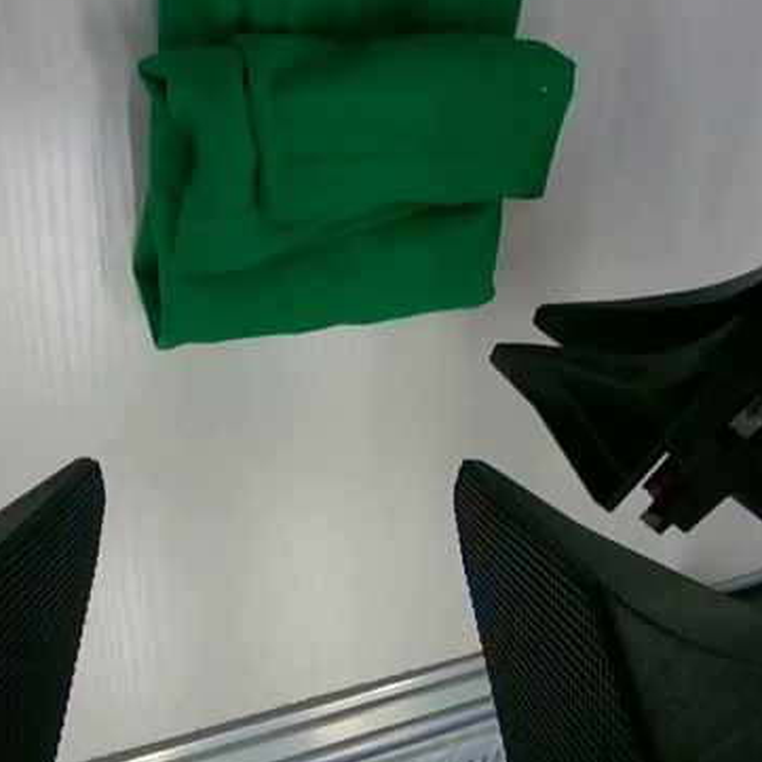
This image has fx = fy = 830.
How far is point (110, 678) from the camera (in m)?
0.430
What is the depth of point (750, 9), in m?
0.366
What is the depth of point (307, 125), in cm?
28.4
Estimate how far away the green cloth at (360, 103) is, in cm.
29.5
